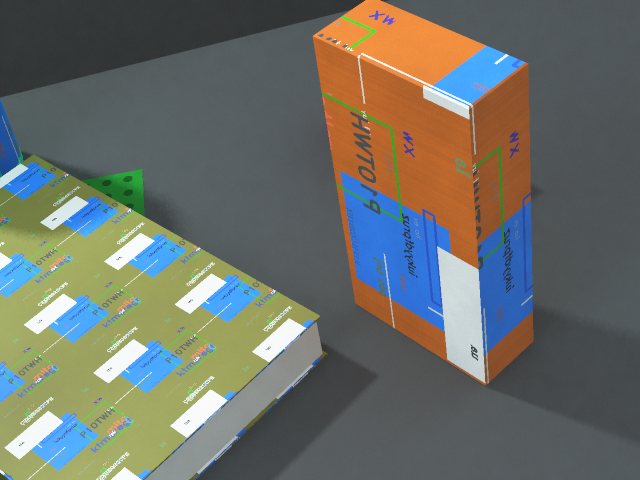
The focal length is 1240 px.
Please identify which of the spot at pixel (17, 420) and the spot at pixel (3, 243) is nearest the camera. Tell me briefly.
the spot at pixel (17, 420)
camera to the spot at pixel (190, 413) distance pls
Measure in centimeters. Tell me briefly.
Looks like 57 centimetres.
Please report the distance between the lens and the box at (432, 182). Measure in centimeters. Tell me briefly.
Maybe 53 centimetres.
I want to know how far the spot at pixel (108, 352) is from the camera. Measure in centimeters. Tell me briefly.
The depth is 60 centimetres.
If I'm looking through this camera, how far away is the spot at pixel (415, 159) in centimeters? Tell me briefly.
53 centimetres or so.
